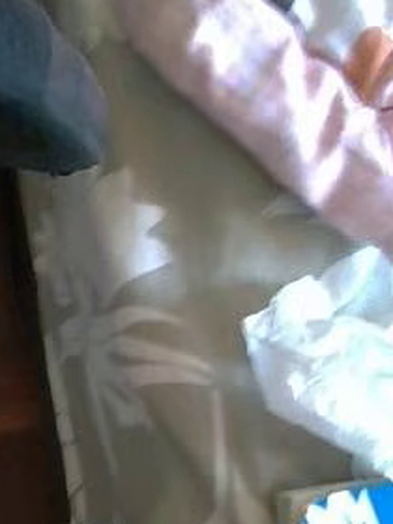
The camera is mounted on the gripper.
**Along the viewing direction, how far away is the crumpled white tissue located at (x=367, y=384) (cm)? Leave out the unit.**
27.3

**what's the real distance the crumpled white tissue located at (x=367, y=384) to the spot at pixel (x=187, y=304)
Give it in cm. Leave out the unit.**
7.5

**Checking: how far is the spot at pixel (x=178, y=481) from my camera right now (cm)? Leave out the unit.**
30.1

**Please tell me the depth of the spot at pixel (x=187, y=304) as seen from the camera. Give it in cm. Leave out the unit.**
29.9

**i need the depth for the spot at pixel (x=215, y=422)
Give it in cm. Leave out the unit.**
28.7

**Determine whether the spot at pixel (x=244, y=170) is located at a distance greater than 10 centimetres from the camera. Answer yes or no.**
yes

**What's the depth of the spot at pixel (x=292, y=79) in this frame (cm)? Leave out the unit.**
27.2

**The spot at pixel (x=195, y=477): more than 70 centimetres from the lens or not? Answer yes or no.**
no

